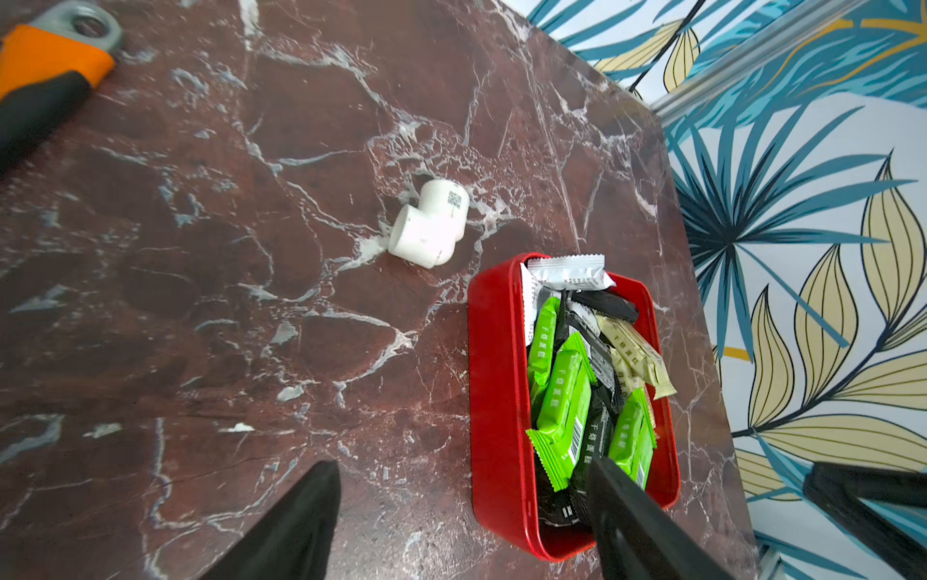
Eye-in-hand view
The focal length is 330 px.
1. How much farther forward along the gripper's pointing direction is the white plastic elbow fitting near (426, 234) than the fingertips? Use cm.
around 14.7cm
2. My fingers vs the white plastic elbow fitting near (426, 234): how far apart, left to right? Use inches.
left: 0.9in
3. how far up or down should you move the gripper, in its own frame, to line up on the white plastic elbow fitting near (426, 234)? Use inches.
up: 0.8in
